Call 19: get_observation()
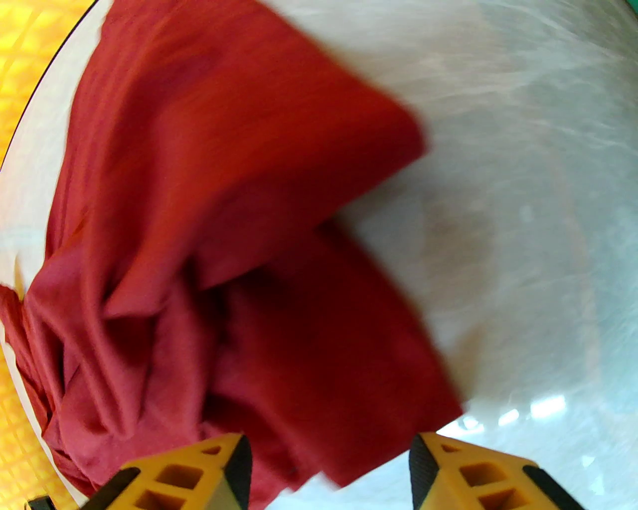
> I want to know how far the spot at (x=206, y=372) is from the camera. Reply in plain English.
Along the camera's viewing axis, the spot at (x=206, y=372) is 4.2 in out.
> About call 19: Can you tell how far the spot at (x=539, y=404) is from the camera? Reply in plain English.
Looking through the camera, the spot at (x=539, y=404) is about 3.5 in away.
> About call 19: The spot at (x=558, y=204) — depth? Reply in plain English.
Looking through the camera, the spot at (x=558, y=204) is about 3.1 in away.
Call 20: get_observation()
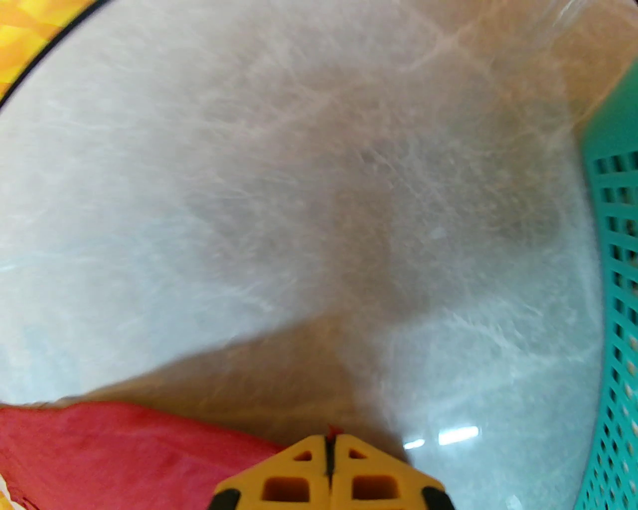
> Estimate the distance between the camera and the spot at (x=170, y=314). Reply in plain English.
From the viewpoint of this photo, the spot at (x=170, y=314) is 4.8 in away.
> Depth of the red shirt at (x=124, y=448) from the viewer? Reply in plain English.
Along the camera's viewing axis, the red shirt at (x=124, y=448) is 5.4 in out.
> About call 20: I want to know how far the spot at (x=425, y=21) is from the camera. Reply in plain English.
Looking through the camera, the spot at (x=425, y=21) is about 3.6 in away.
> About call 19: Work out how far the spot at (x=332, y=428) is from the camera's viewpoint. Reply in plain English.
The spot at (x=332, y=428) appears at a camera distance of 3.9 in.
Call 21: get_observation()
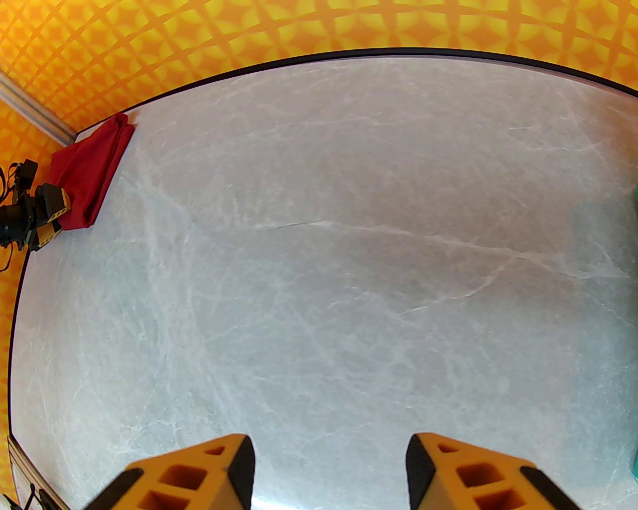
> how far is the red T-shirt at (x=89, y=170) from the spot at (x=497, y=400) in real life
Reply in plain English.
The distance of the spot at (x=497, y=400) from the red T-shirt at (x=89, y=170) is about 23.8 in.
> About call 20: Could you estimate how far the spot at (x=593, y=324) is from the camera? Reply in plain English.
From the lens, the spot at (x=593, y=324) is about 4.1 in away.
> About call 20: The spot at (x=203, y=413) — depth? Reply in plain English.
The distance from the camera to the spot at (x=203, y=413) comes out to 5.2 in.
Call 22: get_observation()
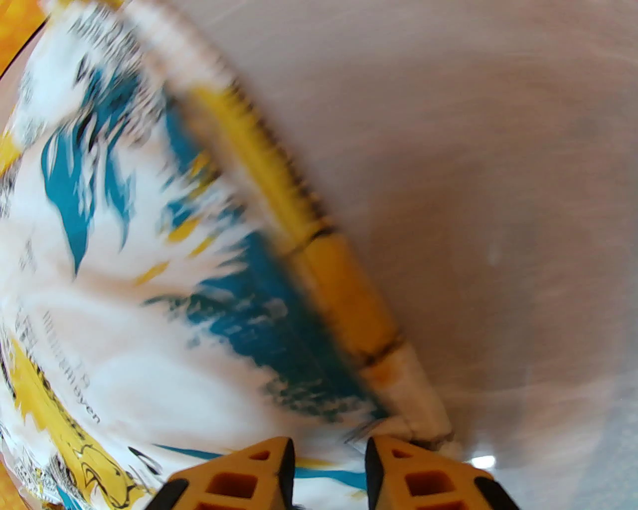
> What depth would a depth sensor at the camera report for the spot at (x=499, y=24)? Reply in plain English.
The distance between the lens and the spot at (x=499, y=24) is 2.4 in.
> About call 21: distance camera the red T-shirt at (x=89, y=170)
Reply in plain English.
From where the picture was taken, the red T-shirt at (x=89, y=170) is about 16.7 in away.
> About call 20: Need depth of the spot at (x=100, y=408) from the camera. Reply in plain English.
The scene depth at the spot at (x=100, y=408) is 5.4 in.
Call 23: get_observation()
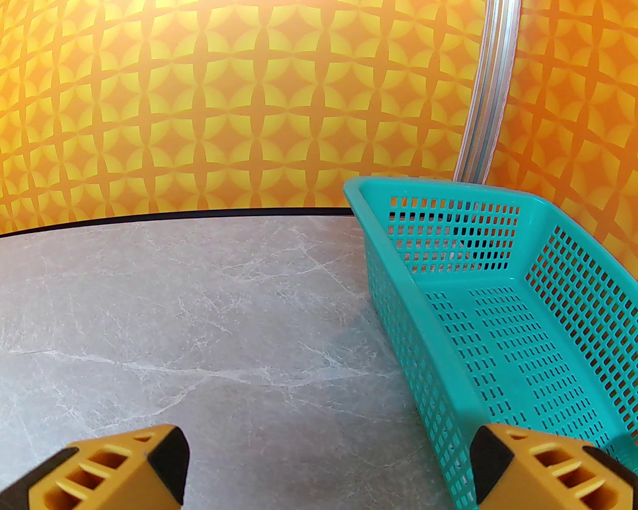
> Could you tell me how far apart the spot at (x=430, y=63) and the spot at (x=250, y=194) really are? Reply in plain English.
distance from the spot at (x=430, y=63) to the spot at (x=250, y=194) is roughly 11.8 in
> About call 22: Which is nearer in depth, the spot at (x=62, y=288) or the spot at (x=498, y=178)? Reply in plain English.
The spot at (x=62, y=288) and the spot at (x=498, y=178) differ in depth, and the closer of them is the spot at (x=498, y=178).
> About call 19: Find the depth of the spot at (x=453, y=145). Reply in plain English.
From where the picture was taken, the spot at (x=453, y=145) is about 3.5 in away.
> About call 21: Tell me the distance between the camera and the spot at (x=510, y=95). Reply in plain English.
The range from the camera to the spot at (x=510, y=95) is 10.4 in.
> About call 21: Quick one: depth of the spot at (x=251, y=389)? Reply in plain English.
The spot at (x=251, y=389) sits 10.2 in from the camera.
